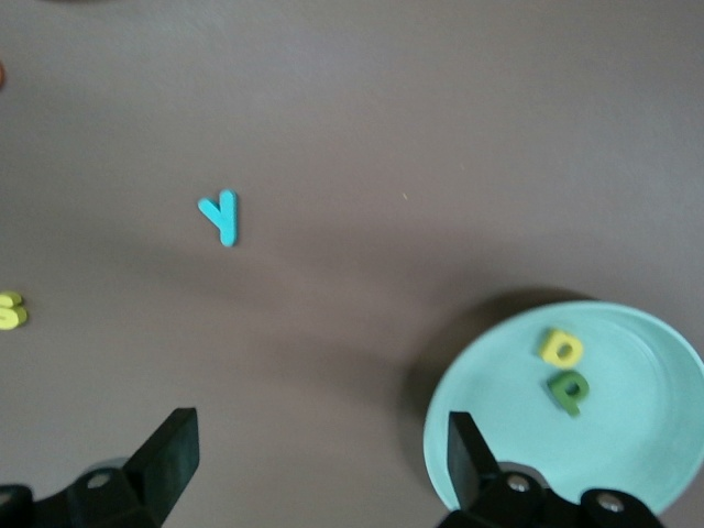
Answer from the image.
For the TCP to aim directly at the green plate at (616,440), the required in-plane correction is 8.3 in right and 3.5 in down.
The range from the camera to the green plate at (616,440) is 12.5 in.
